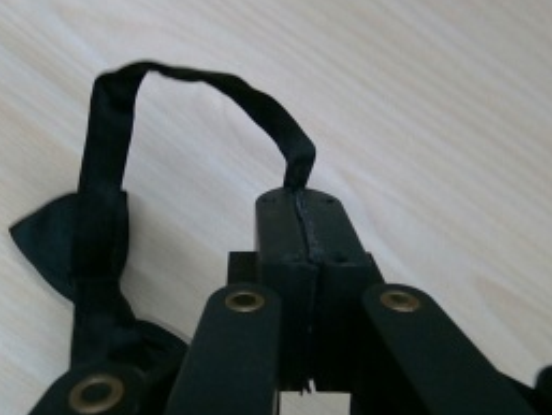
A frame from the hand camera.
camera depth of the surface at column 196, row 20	232 mm
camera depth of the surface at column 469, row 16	280 mm
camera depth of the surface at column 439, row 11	274 mm
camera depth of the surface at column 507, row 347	234 mm
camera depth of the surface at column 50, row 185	195 mm
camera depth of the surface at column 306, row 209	114 mm
